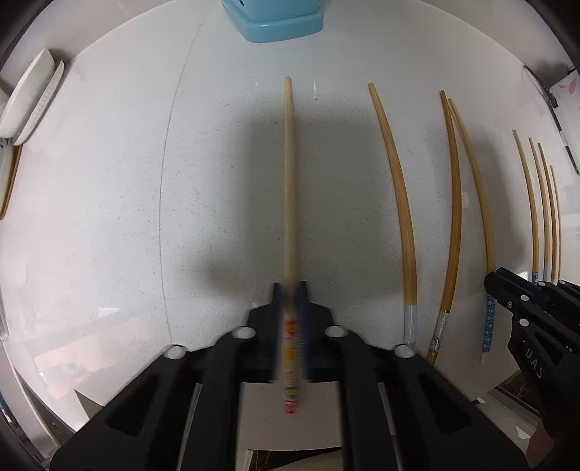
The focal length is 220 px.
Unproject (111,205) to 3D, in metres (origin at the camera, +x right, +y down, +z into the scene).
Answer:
(-0.141, -0.026, 0.135)

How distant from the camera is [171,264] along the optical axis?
5.21 inches

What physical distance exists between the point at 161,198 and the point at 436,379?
6.92 inches

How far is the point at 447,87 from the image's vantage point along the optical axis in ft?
0.442

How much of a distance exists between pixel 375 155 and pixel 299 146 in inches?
2.00

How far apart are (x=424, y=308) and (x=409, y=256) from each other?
39mm

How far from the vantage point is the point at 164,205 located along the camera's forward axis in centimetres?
13.4

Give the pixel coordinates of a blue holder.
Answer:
[275, 18]

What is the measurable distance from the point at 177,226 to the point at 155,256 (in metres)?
0.028

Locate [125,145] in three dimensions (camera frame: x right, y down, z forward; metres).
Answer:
(-0.135, -0.077, 0.137)

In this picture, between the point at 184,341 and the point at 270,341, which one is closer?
the point at 270,341

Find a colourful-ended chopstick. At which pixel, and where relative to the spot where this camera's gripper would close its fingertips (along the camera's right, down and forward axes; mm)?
(289, 180), offset (1, -70, 2)

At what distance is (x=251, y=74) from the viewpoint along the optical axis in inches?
5.42

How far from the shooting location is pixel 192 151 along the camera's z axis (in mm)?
135

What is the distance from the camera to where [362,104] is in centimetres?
13.5

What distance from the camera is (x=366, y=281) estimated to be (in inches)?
5.09

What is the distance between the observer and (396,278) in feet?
0.423

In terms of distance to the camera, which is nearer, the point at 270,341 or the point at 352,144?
the point at 270,341
